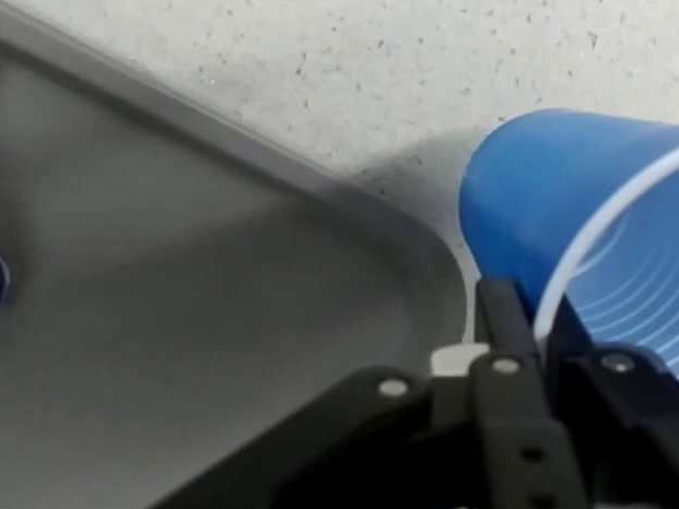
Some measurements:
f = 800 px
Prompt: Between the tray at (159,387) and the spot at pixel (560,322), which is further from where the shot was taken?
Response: tray at (159,387)

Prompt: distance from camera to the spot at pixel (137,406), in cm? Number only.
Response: 34.4

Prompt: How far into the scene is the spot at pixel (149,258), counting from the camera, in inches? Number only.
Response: 12.4

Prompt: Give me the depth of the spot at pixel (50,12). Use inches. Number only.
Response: 10.8

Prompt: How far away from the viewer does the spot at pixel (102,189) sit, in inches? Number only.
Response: 11.9

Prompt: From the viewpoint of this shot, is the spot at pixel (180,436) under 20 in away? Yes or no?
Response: Yes.

